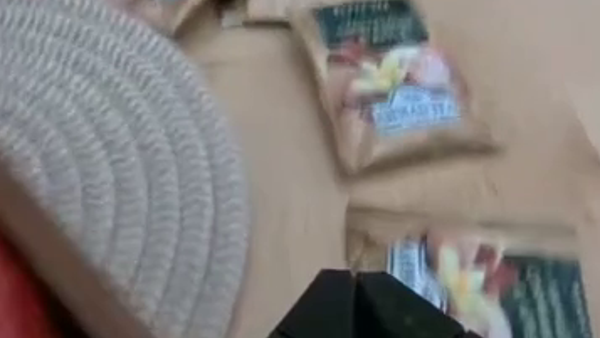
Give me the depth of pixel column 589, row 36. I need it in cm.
23.5 centimeters.

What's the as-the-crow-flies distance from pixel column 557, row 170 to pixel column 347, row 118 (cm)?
7.8 centimeters.

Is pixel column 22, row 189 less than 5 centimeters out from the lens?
No.

